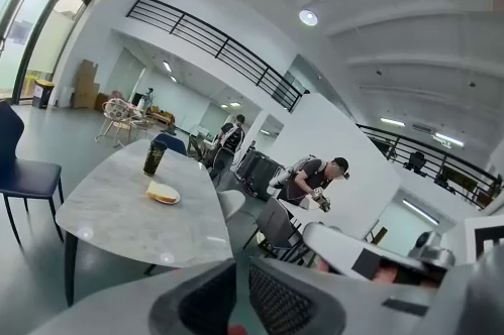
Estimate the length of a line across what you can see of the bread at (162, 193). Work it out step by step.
Physical size ≈ 15.9 cm
Opposite edges: (147, 188), (180, 199)
Apparent size = √((180 - 147)² + (199 - 188)²) = 35 px
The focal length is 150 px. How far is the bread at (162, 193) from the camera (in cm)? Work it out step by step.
Distance = focal length × physical size / apparent size = 150 × 15.9 / 35 = 68.1 cm
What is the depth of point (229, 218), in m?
0.985
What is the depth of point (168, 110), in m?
6.033
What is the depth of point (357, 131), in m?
2.634
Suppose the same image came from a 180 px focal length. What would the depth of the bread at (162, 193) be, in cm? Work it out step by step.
Distance = focal length × physical size / apparent size = 180 × 15.9 / 35 = 81.8 cm
